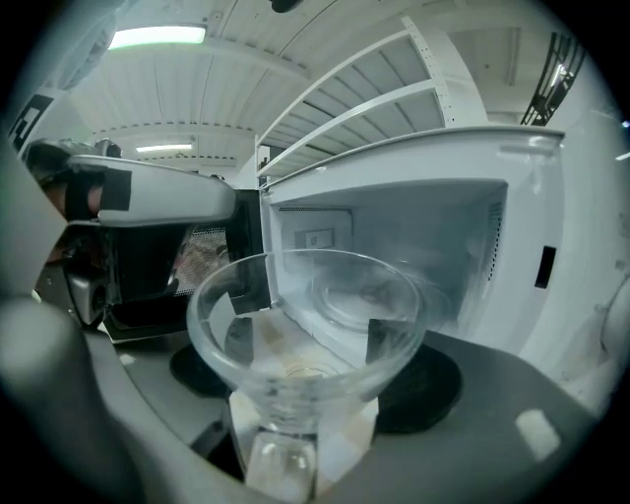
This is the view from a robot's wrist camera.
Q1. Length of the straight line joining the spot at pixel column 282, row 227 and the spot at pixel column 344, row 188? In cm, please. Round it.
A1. 17cm

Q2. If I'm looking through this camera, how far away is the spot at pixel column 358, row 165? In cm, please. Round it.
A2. 11cm

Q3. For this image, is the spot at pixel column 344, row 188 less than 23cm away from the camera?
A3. Yep

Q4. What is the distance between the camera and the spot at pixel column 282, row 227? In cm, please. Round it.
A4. 27cm

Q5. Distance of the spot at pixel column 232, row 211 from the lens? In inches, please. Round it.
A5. 3in

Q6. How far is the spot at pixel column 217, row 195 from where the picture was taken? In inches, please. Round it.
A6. 3in

